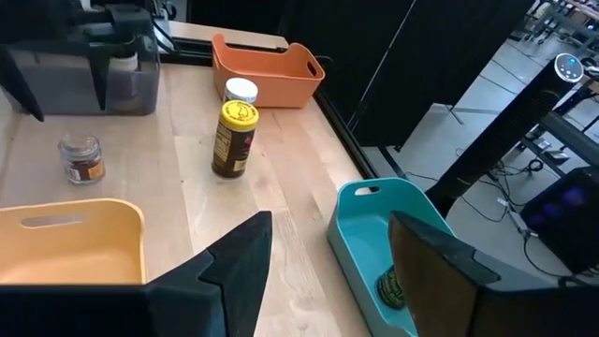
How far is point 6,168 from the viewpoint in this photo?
351 mm

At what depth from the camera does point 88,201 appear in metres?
0.270

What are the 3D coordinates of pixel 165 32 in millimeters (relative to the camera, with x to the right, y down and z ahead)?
(-266, -269, 586)

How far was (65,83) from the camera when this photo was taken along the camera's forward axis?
15.54 inches

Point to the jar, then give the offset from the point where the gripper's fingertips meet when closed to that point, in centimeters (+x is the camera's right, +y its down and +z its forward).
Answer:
(81, 156), offset (-25.9, -3.4, 23.0)

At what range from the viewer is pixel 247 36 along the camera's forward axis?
2.516 feet

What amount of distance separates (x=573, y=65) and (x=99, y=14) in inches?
59.04

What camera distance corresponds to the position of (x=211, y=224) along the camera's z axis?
0.386 meters

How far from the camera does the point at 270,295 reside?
349 mm

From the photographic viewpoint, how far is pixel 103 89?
1.022 feet

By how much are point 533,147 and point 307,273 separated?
282.8cm

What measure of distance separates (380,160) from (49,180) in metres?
1.857

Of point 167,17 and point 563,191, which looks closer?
point 167,17

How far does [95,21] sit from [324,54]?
123.2 centimetres

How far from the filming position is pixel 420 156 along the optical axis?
2231 mm

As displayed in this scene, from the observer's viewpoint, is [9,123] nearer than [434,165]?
Yes

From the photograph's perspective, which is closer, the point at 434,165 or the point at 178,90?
the point at 178,90

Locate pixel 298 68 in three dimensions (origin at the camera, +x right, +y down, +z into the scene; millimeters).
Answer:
(-8, -220, 657)
